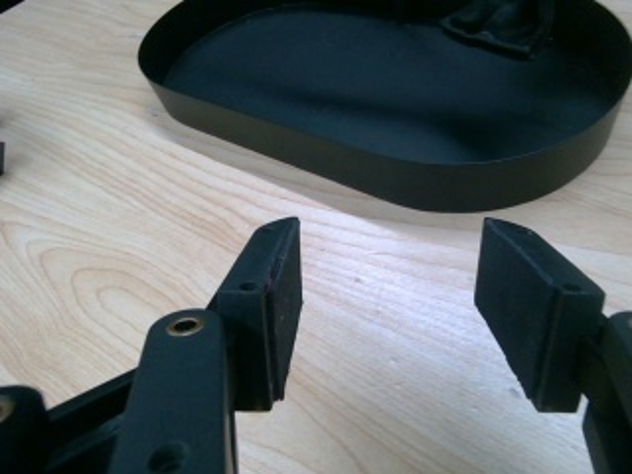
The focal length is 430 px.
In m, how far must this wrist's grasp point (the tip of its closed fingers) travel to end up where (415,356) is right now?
0.057

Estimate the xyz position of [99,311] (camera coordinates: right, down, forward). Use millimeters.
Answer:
(-96, 33, 201)

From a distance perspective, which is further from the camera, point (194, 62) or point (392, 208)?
point (194, 62)

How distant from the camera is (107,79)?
1.118 feet

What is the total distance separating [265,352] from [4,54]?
0.477m

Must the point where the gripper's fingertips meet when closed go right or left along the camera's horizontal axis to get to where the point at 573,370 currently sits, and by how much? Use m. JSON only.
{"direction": "right", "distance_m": 0.027}

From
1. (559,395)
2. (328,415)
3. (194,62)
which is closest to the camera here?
(559,395)

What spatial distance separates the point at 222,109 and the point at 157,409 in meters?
0.196

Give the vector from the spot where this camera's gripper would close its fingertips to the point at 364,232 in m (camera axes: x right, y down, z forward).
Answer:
(0.003, -0.009, 0.080)

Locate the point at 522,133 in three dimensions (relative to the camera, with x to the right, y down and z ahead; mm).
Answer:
(101, -51, 201)

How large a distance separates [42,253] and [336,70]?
0.196 m

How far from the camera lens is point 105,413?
0.069 m

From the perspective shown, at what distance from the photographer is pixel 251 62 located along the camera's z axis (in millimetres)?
301

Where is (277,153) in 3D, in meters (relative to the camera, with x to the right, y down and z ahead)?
(-0.019, -0.044, 0.228)

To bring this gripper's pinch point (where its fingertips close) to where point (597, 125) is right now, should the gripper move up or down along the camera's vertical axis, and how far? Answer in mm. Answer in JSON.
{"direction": "up", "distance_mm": 50}

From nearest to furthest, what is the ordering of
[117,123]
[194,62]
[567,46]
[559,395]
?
[559,395], [567,46], [117,123], [194,62]

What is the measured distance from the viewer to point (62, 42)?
1.333 ft

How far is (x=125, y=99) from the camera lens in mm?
315

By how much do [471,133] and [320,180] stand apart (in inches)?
3.11

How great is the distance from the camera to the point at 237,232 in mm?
210

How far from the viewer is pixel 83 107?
0.322m

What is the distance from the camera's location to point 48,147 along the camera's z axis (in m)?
0.300

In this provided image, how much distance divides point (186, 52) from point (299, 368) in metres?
0.270

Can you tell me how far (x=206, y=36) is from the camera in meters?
0.339

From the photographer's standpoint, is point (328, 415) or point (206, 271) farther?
point (206, 271)

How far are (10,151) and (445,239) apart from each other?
296mm

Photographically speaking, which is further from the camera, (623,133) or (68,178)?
(68,178)
